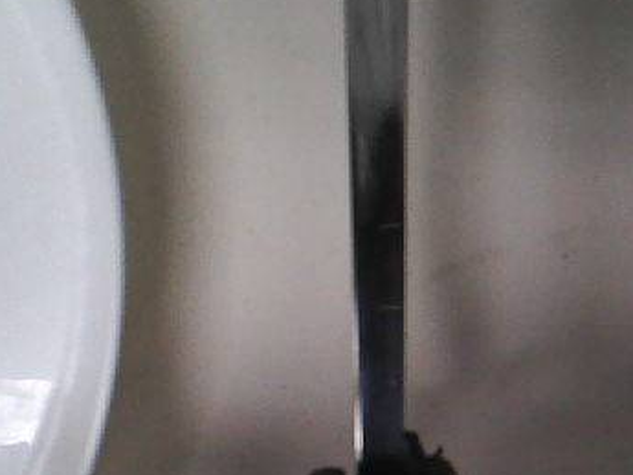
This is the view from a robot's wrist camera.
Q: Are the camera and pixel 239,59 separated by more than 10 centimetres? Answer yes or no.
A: yes
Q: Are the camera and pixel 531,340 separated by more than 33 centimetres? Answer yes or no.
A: no
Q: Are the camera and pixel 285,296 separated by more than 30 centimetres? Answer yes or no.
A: no
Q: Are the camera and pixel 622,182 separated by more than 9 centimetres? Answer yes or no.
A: yes
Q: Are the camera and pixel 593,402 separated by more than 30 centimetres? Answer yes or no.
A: no
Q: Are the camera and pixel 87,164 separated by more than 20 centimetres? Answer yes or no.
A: no
